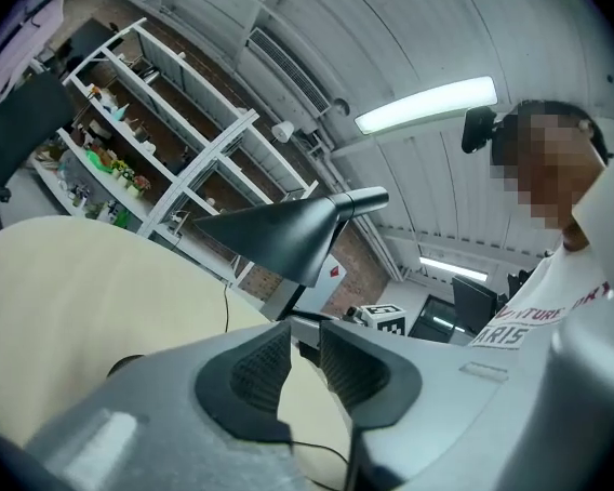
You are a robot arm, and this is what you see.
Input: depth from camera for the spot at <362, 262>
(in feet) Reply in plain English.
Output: The depth is 11.0 feet.
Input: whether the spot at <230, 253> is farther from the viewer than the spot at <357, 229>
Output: Nope
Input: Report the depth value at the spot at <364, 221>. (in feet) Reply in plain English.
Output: Roughly 8.9 feet.
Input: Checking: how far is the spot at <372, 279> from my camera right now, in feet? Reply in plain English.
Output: The camera is 12.0 feet from the spot at <372, 279>.
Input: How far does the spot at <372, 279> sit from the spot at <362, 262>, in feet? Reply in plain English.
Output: 2.2 feet
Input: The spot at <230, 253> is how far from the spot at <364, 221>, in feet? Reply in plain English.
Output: That's roughly 7.1 feet.
